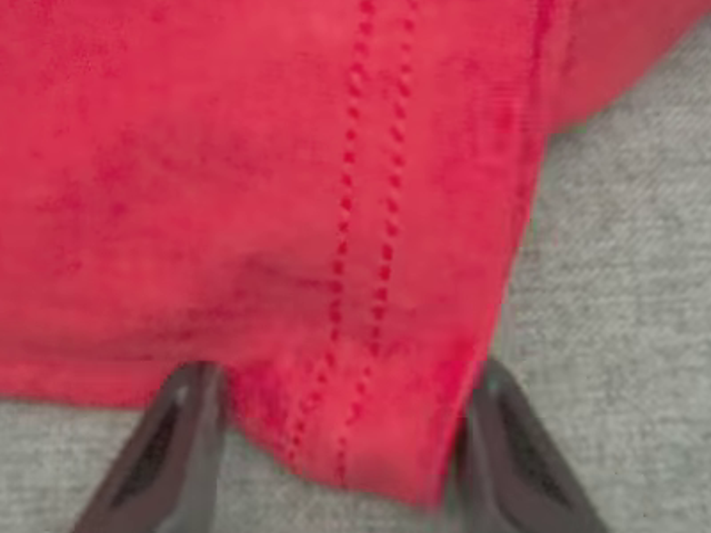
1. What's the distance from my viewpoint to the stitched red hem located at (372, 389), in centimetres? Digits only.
9.8
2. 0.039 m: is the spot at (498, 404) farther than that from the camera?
Yes
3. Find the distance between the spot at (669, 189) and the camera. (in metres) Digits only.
0.116
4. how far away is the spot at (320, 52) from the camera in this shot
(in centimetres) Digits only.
9.2
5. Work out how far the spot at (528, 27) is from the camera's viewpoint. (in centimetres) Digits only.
9.2
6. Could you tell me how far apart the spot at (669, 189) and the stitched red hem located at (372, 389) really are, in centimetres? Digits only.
4.9
